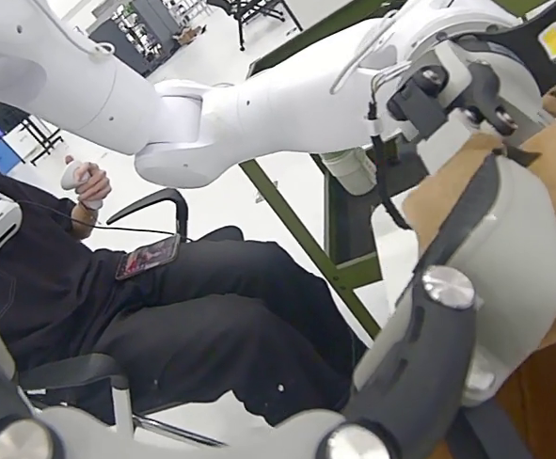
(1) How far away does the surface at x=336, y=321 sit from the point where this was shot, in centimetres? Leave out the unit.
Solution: 94.2
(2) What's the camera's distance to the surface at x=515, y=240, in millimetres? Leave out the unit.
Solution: 91
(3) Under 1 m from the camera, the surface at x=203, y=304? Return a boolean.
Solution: true
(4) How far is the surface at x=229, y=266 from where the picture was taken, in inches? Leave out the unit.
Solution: 34.7
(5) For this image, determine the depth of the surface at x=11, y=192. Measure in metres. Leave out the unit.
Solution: 0.912
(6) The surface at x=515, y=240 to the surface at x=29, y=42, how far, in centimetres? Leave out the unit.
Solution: 34.5
